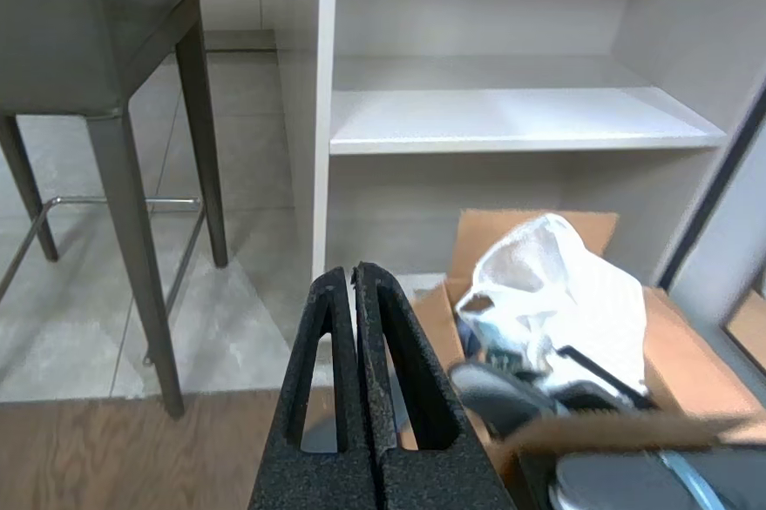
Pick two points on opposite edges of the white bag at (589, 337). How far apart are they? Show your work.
Real size ≈ 27.1 cm
Endpoints: (488, 251), (644, 385)
Size in the image = sqrt((644 - 488)^2 + (385 - 251)^2) = 206 px
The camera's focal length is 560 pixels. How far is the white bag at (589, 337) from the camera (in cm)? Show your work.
Depth = focal length * real size / size in the image = 560 * 27.1 / 206 = 73.7 cm
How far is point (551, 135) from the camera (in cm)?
74.6
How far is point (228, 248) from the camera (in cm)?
131.9
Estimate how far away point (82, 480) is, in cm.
85.7
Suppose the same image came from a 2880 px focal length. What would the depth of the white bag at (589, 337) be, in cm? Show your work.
Depth = focal length * real size / size in the image = 2880 * 27.1 / 206 = 378.9 cm
